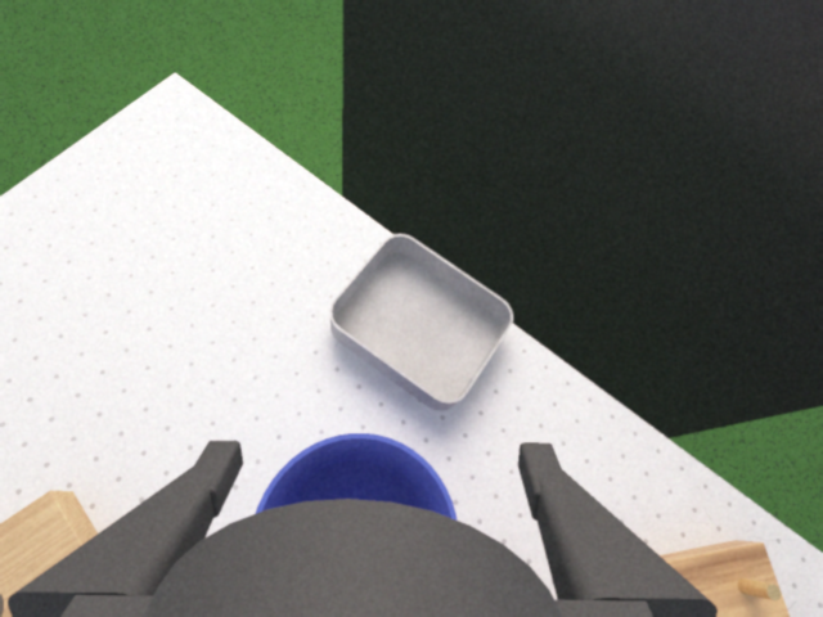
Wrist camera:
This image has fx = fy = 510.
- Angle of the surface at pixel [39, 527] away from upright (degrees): 90 degrees
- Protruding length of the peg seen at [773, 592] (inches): 1.0 inches
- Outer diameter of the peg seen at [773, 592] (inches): 0.3 inches
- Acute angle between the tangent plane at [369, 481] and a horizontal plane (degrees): 0 degrees
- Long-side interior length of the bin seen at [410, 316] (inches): 4.3 inches
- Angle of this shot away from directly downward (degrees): 23 degrees
